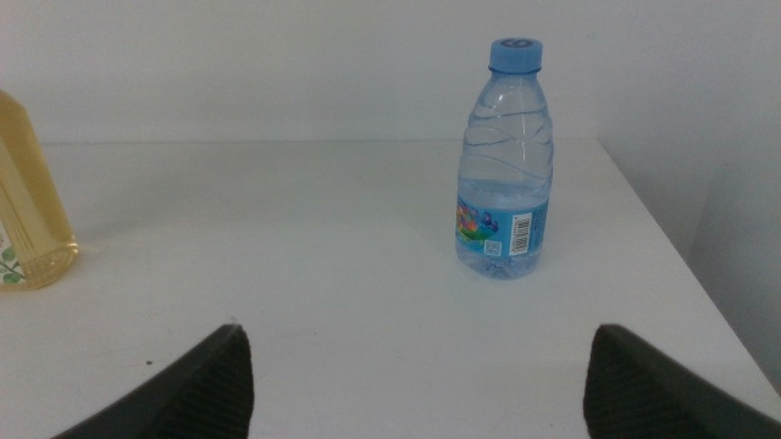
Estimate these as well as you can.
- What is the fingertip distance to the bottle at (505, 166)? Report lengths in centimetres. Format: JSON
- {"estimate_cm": 25.8}
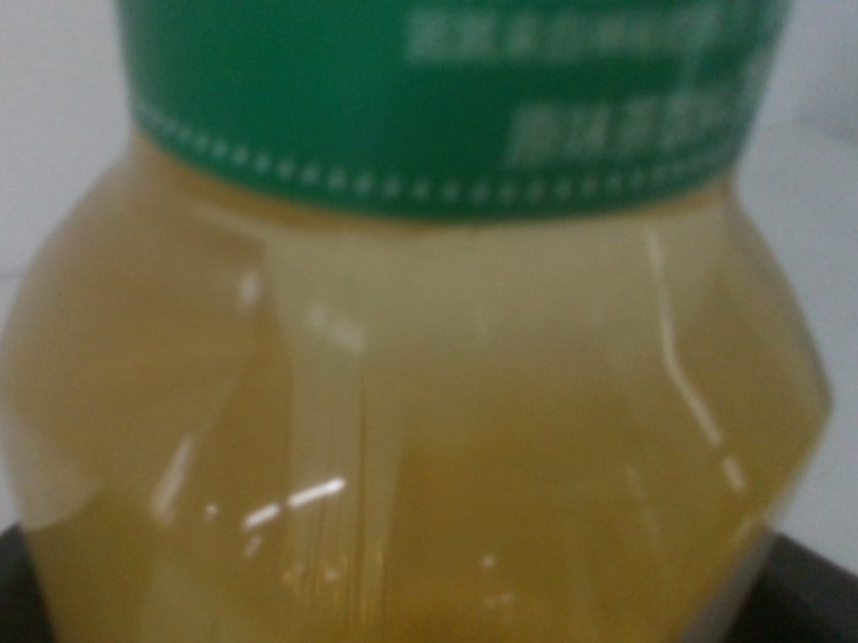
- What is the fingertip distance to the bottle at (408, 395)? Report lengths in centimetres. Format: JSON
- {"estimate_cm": 15.5}
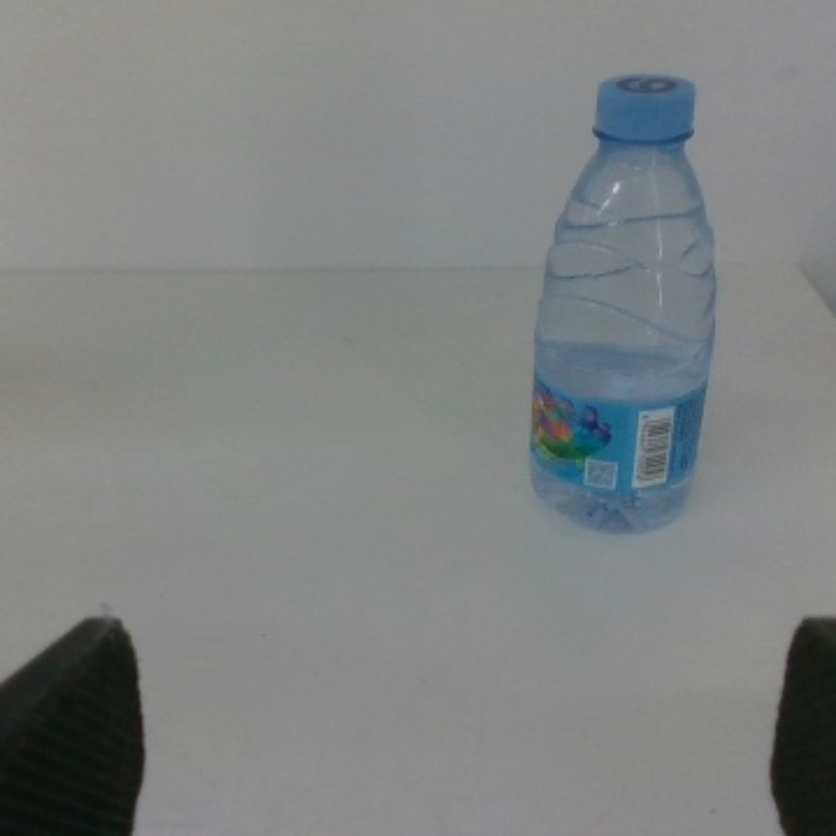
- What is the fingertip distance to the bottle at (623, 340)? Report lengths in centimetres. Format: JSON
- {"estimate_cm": 25.9}
